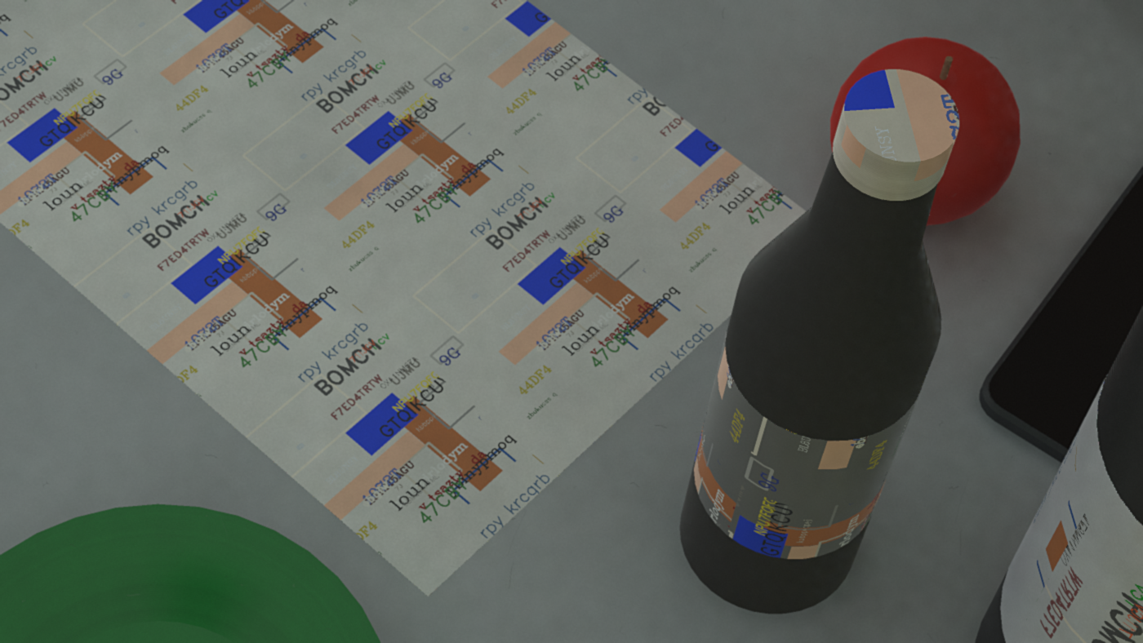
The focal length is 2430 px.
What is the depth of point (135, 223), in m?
0.86
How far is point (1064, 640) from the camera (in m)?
0.72
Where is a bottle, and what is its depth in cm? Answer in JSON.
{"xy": [823, 361], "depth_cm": 67.8}
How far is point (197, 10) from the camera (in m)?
0.92
